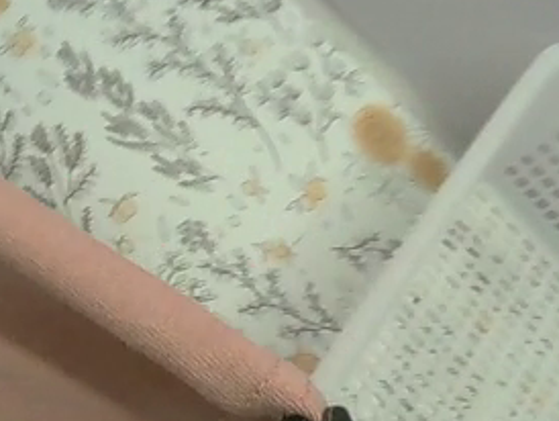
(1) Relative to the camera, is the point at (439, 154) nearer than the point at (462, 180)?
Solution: No.
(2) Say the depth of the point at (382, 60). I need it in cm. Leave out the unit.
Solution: 53.9
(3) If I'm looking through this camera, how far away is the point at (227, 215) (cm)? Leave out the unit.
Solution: 45.2
